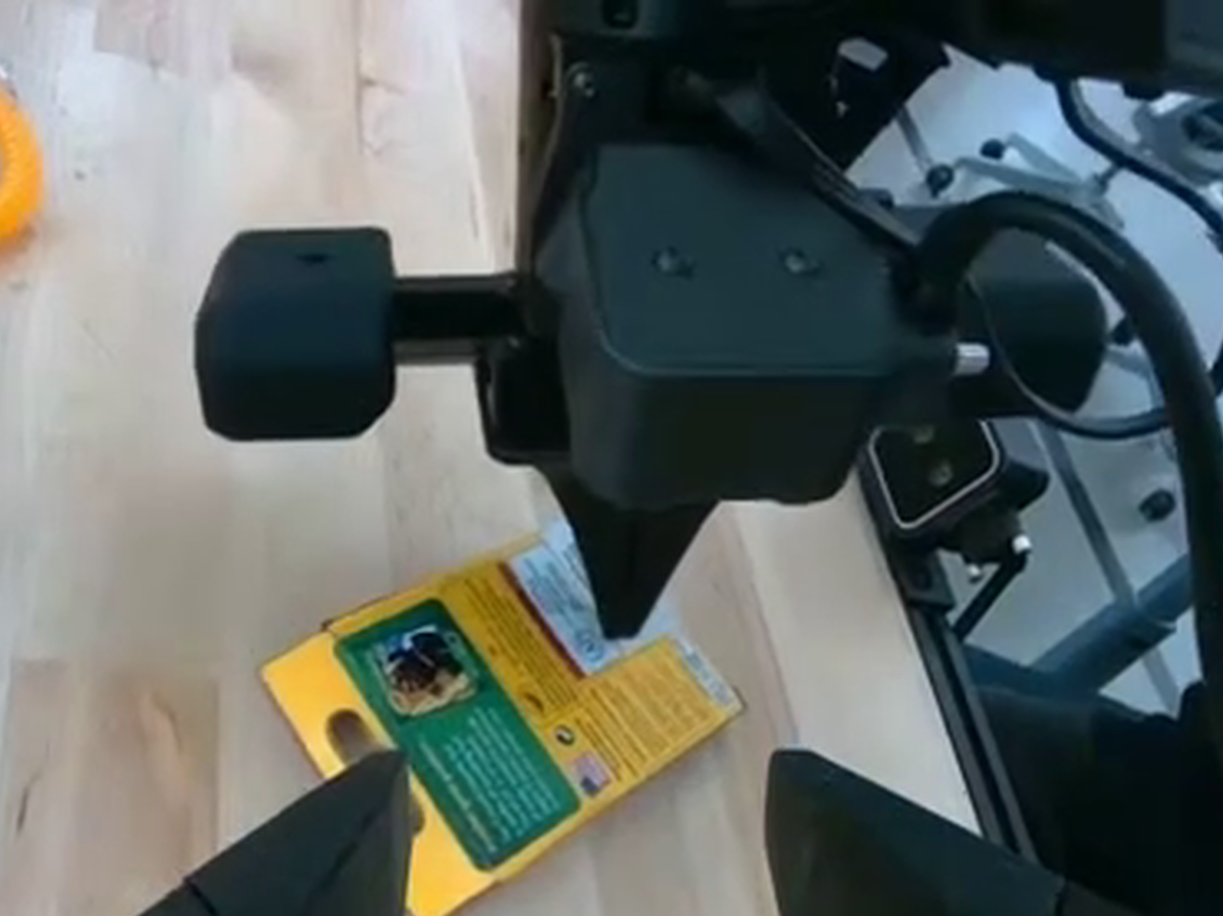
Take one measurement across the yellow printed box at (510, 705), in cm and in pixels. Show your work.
Real size ≈ 7.1 cm
Opposite edges: (431, 582), (586, 823)
Size in the image = sqrt((586 - 431)^2 + (823 - 582)^2) = 287 px
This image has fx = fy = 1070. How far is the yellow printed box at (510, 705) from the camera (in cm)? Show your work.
Depth = focal length * real size / size in the image = 1070 * 7.1 / 287 = 26.5 cm
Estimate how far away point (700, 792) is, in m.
0.285
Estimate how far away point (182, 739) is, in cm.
23.1
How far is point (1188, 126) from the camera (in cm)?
232.2
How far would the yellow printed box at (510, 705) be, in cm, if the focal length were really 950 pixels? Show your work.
Depth = focal length * real size / size in the image = 950 * 7.1 / 287 = 23.5 cm
